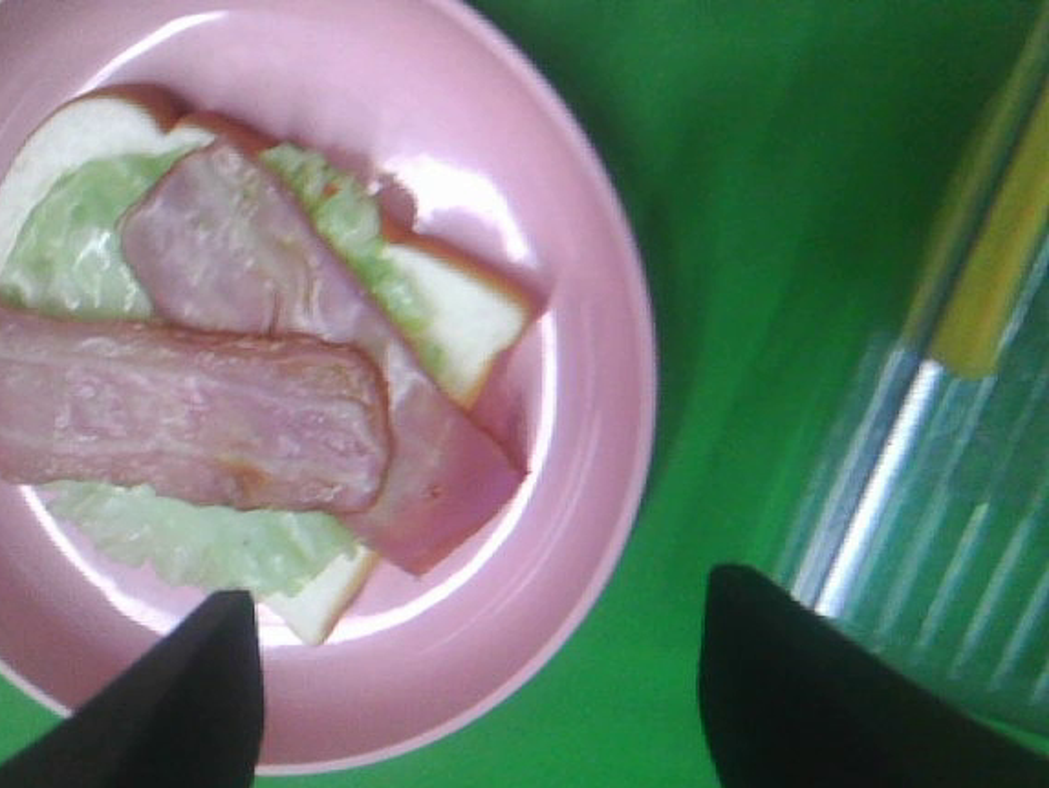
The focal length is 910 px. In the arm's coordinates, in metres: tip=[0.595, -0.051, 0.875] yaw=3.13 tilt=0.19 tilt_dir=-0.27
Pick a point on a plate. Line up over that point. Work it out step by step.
Plate: pixel (412, 90)
Going straight down, the gripper lands at: (539, 376)
Offset right in the image: about -0.035 m
Offset up in the image: about 0.071 m
Image right, in the arm's axes = (cos(yaw), sin(yaw)) = (cos(3.13), sin(3.13)) = (-1.000, 0.012)
Image up, in the arm's axes = (-sin(yaw), cos(yaw)) = (-0.012, -1.000)
Move = offset right * image right + offset up * image up = -0.035 * (-1.000, 0.012) + 0.071 * (-0.012, -1.000) = (0.034, -0.071) m
New position = tip + move = (0.595, -0.051) + (0.034, -0.071) = (0.629, -0.122) m
Distance to move = sqrt(0.034^2 + (-0.071)^2) = 0.079 m
Lined up to begin with (within 0.02 m)? 0.079 >= 0.02, so no
